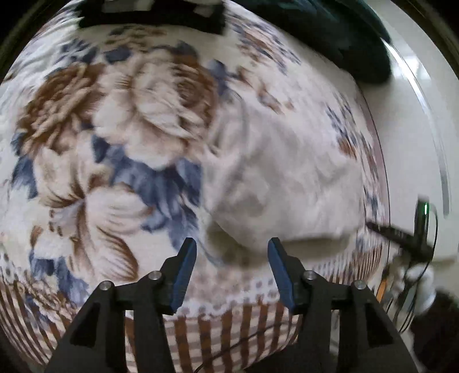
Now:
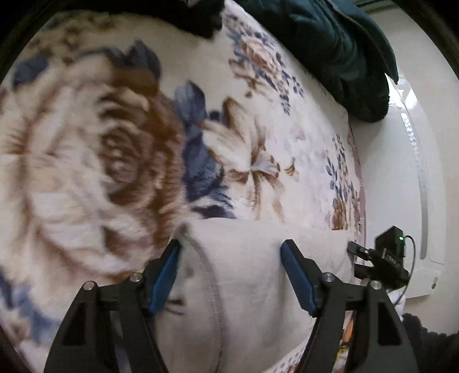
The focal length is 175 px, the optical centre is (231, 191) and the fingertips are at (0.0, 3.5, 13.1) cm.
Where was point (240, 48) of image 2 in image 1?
[244, 37]
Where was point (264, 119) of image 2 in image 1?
[266, 77]
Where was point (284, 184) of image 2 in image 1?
[283, 111]
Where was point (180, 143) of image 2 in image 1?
[215, 87]
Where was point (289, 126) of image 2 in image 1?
[286, 81]
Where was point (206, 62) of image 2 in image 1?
[222, 48]
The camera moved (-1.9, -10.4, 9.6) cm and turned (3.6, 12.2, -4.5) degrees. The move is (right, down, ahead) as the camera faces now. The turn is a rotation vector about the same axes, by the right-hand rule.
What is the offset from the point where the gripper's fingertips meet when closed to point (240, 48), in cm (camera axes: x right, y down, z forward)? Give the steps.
Same point in image 1: (244, 37)
Lens distortion: too large to triangulate
Depth by eye ≈ 19.2 cm
Right of the camera ≈ 1.4 cm
Down from the camera ≈ -20.8 cm
From the fingertips = (right, down, depth) − fingertips = (1.4, -20.8, 19.2) − (0.0, 3.5, 13.1) = (1.4, -24.3, 6.1) cm
Between the fingers? no
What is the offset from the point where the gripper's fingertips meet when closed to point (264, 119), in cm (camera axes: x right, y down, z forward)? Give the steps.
Same point in image 1: (266, 77)
Lens distortion: too large to triangulate
Depth by eye ≈ 18.7 cm
Right of the camera ≈ 3.9 cm
Down from the camera ≈ -8.3 cm
From the fingertips = (right, down, depth) − fingertips = (3.9, -8.3, 18.7) − (0.0, 3.5, 13.1) = (3.9, -11.8, 5.6) cm
Between the fingers? no
